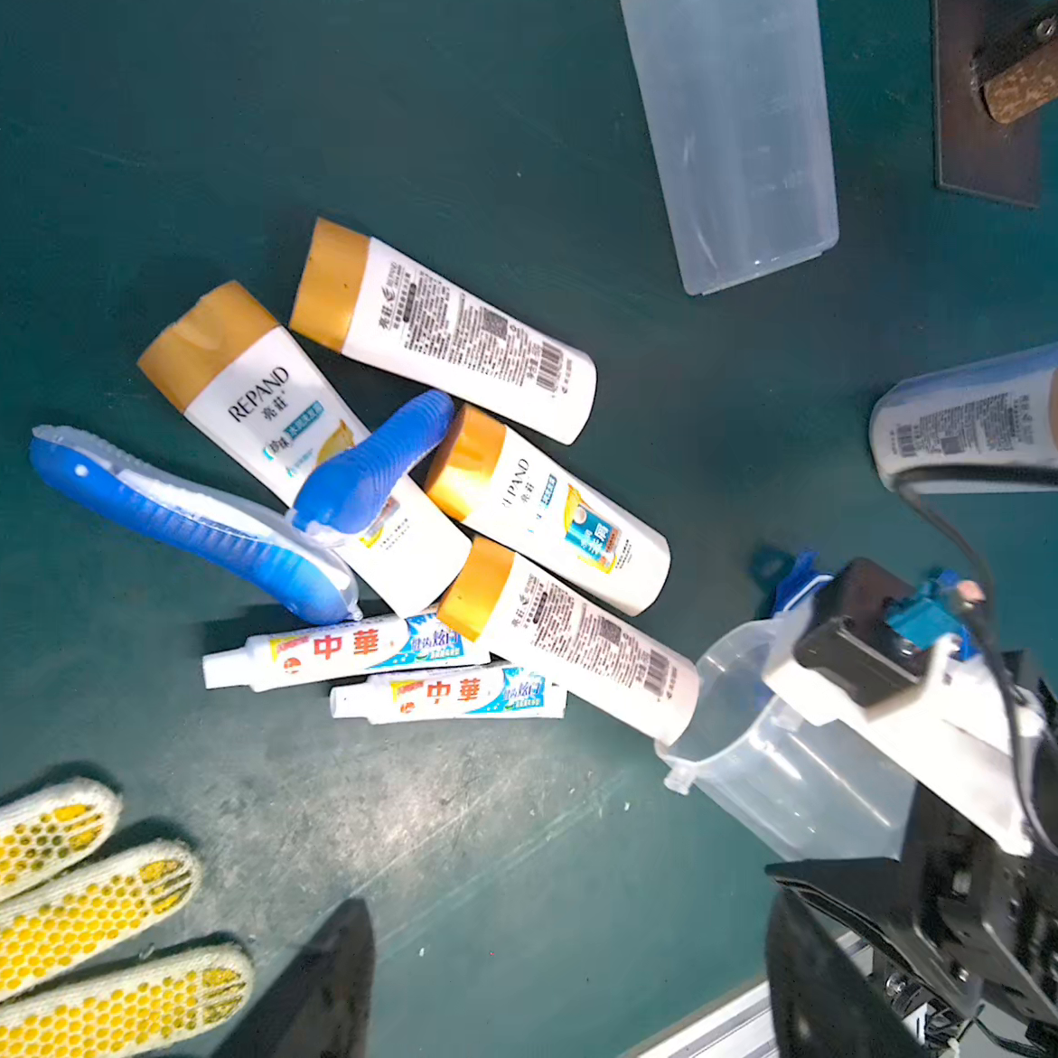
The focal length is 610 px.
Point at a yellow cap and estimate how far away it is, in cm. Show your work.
Position in the image: (331, 284)
Opposite edges: (314, 341), (346, 229)
Size in the image = sqrt((346 - 314)^2 + (341 - 229)^2) = 116 px
Actual size ≈ 3.8 cm
Distance from the camera = focal length * actual size / size in the image = 610 * 3.8 / 116 = 20.0 cm
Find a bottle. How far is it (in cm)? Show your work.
Position in the image: (379, 306)
Opposite edges: (303, 274), (594, 390)
Size in the image = sqrt((594 - 303)^2 + (390 - 274)^2) = 313 px
Actual size ≈ 11.6 cm
Distance from the camera = focal length * actual size / size in the image = 610 * 11.6 / 313 = 22.6 cm
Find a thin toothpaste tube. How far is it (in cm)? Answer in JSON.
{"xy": [276, 660], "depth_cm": 21.5}
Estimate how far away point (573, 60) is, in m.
0.271
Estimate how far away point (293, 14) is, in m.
0.215
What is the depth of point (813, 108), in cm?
25.5
